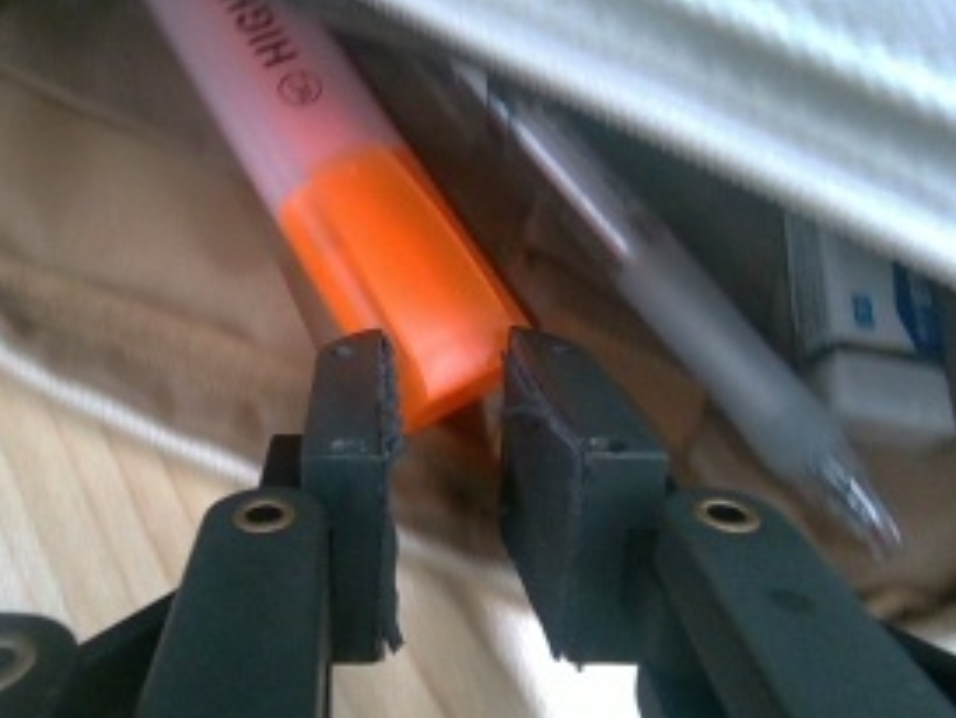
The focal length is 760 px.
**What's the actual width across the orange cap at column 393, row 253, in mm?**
Somewhere near 20 millimeters.

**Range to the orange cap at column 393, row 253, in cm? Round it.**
I'd say 10 centimeters.

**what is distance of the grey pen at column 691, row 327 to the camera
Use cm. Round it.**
The camera is 12 centimeters from the grey pen at column 691, row 327.

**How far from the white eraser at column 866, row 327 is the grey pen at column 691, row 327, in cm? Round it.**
About 3 centimeters.

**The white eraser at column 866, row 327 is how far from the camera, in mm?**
The white eraser at column 866, row 327 sits about 115 millimeters away.

